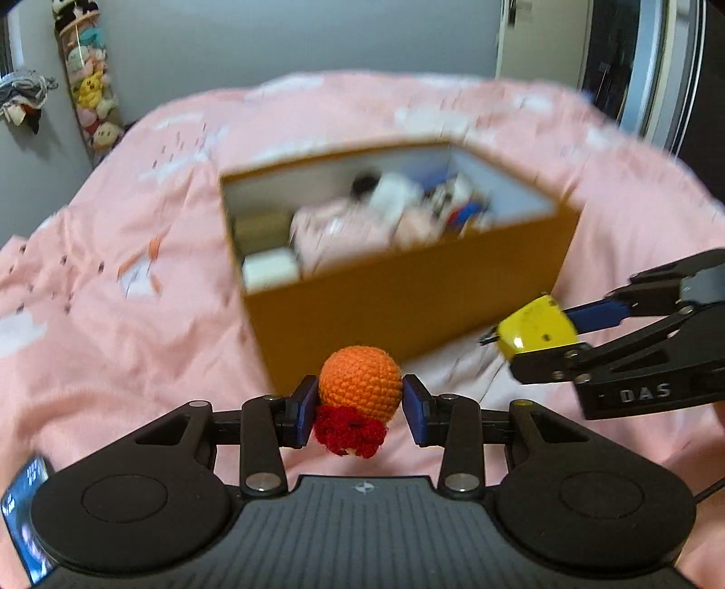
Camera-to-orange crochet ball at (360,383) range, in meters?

0.139 m

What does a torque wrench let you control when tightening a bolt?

How tightly it is turned

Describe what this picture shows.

A black gripper holds an orange and red crocheted item above a pink bed, with an open box of assorted things behind it and another black gripper holding something yellow on the right.

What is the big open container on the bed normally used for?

It is used for storing or carrying things.

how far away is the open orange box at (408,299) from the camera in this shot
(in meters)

0.234 m

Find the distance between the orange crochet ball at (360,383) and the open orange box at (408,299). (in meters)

0.107 m

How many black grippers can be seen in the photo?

There are two black grippers.

